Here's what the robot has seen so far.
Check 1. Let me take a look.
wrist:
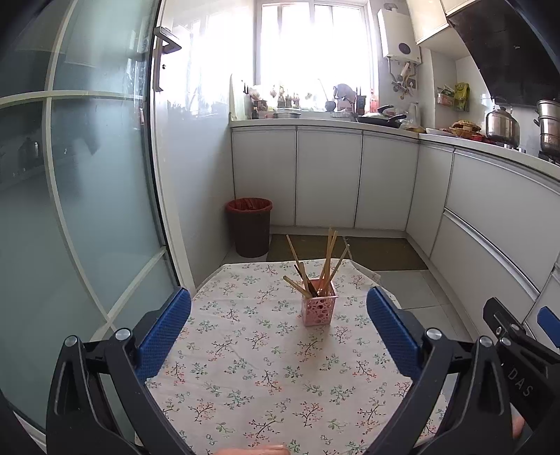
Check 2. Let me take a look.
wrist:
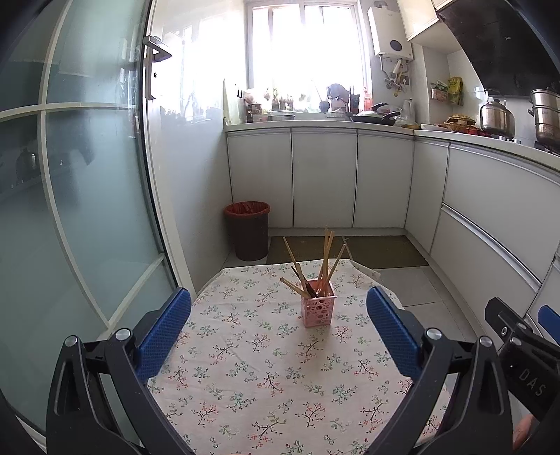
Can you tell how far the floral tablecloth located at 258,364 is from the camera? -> ~0.408 meters
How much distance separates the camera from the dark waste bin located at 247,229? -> ~1.179 meters
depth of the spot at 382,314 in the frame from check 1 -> ~0.091 meters
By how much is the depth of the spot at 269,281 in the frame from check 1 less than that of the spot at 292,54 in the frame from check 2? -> 0.826 meters
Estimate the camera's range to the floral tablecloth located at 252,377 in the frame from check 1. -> ~0.370 meters
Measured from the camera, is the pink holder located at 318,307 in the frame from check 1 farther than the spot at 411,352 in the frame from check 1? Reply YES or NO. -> YES
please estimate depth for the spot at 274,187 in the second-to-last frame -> ~1.364 meters
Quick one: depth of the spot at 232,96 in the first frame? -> ~1.133 meters
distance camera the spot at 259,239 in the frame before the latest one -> ~1.237 meters
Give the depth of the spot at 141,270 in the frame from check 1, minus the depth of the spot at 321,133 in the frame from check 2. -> -0.780 meters
